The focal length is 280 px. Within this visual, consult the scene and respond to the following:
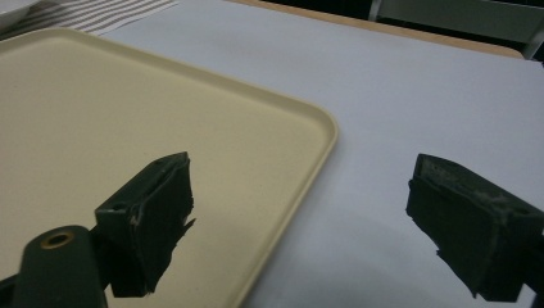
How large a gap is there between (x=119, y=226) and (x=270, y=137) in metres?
0.17

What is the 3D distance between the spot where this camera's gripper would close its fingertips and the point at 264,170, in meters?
0.09

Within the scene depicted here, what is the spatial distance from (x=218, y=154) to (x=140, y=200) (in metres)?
0.14

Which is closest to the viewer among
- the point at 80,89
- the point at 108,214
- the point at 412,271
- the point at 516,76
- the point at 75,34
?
the point at 108,214

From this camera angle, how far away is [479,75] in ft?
0.98

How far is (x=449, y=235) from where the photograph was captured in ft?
0.26

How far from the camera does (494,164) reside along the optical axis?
0.673 ft

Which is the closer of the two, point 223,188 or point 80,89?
point 223,188

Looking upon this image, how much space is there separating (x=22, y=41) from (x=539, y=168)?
516 millimetres

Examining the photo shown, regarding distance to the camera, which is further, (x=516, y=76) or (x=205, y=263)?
(x=516, y=76)

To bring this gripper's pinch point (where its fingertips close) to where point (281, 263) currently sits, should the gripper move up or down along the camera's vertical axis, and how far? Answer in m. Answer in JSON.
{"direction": "down", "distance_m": 0.051}

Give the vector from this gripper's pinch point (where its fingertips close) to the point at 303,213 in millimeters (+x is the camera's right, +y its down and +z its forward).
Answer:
(11, 28, 61)

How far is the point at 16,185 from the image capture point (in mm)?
185

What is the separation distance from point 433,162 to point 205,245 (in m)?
0.12

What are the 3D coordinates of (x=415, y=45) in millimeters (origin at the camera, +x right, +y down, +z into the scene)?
(182, -138, 349)

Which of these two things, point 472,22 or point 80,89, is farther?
point 472,22

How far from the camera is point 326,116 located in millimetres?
225

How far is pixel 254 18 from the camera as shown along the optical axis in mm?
409

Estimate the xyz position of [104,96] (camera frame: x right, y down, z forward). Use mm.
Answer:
(-154, -54, 257)

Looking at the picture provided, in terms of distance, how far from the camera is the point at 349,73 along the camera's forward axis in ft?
0.97

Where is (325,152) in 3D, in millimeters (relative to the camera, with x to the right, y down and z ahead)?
(39, -2, 200)

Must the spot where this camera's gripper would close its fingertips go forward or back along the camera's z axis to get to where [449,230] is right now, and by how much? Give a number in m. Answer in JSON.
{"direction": "back", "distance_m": 0.035}

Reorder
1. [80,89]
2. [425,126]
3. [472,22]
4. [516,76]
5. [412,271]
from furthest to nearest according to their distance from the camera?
[472,22] → [516,76] → [80,89] → [425,126] → [412,271]

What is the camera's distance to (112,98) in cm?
25.6

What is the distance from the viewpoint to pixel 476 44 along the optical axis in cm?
38.8

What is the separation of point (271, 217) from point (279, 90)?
0.14m

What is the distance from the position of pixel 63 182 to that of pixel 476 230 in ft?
0.73
